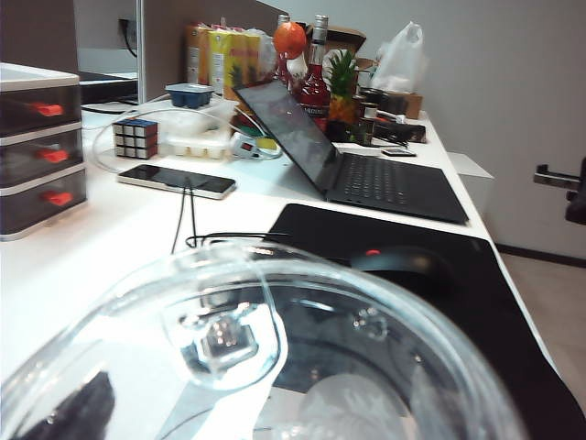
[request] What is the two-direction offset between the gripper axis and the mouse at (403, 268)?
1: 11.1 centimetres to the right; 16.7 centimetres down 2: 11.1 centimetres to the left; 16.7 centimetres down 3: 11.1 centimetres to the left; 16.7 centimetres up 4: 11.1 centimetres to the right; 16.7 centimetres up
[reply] 1: 11.1 centimetres to the right; 16.7 centimetres down
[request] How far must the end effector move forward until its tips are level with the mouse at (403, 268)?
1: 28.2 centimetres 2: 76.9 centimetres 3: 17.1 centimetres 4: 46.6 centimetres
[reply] 1: 28.2 centimetres
